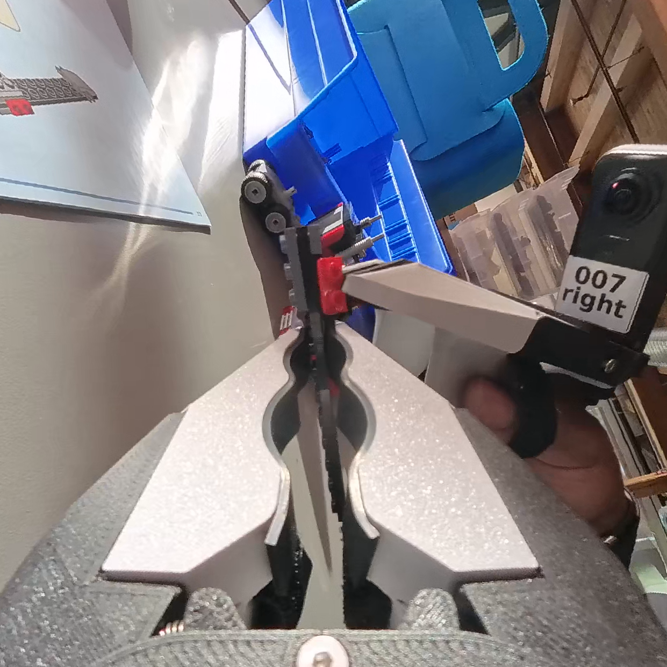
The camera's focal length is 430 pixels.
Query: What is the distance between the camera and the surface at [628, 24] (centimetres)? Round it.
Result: 458 cm
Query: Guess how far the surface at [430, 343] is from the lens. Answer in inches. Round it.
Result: 7 in
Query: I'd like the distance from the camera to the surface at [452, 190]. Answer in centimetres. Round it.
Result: 75 cm
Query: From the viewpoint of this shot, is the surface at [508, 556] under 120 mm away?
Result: Yes
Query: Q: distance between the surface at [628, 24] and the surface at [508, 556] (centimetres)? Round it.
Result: 610 cm
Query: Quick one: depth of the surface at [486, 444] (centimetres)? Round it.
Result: 9 cm
